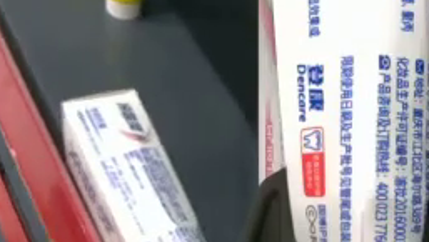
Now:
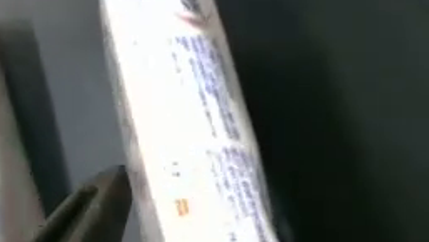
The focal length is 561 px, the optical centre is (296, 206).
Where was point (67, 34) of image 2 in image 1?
[174, 148]
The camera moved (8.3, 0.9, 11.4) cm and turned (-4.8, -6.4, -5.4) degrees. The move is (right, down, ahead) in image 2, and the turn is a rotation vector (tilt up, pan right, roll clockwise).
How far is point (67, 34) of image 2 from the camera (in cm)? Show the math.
Match in image 1: (174, 148)
Lens distortion: small
With the camera's turn undone = (174, 148) rotated by (4.8, 6.4, 5.4) degrees = (245, 93)
Parallax in x = 245 - 67 = 178 px
Pixels from centre = 245 - 296 = -51 px
Depth = (focal length · move right - pixels from centre · move ahead) / parallax = (561 · 8.3 - (-51) · 11.4) / 178 = (4656.3 - (-581.4)) / 178 = 5237.7 / 178 = 29.4 cm
